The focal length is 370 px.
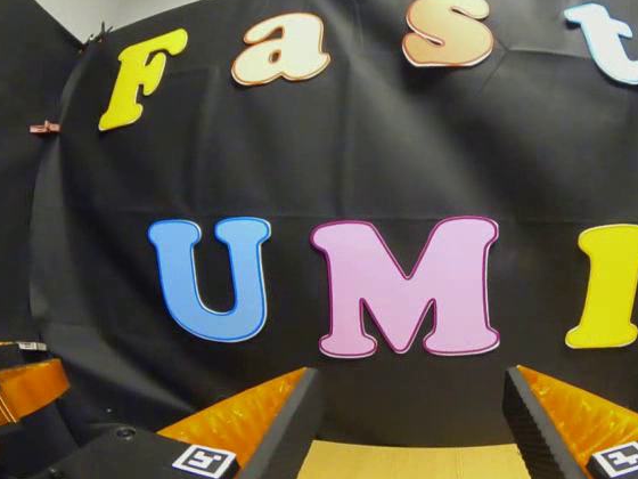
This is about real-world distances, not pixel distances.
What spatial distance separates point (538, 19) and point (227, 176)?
2.712 feet

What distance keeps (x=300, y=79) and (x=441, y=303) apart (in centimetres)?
59.8

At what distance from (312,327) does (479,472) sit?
503 millimetres

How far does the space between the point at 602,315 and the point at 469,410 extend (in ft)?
1.157

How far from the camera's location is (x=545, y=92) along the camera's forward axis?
580 millimetres

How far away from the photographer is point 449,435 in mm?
667

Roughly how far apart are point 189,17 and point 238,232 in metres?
0.698

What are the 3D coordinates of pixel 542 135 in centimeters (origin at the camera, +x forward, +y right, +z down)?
(57.7, 42.2, -22.6)

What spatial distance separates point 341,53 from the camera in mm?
702

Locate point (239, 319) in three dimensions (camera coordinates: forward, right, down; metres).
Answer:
(0.752, -0.174, 0.192)

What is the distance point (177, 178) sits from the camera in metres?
0.779

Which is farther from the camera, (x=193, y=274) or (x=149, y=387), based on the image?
(x=149, y=387)

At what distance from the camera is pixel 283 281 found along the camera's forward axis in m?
0.720

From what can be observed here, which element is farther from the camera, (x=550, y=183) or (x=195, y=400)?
(x=195, y=400)

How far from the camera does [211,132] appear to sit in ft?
2.504

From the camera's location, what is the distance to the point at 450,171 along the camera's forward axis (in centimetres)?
64.1

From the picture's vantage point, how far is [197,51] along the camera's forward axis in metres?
0.783

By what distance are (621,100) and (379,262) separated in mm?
665

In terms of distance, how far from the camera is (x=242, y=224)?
734mm

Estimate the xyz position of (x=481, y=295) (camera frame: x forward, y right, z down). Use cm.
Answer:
(62.0, 29.3, 12.4)

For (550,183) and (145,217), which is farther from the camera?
(145,217)
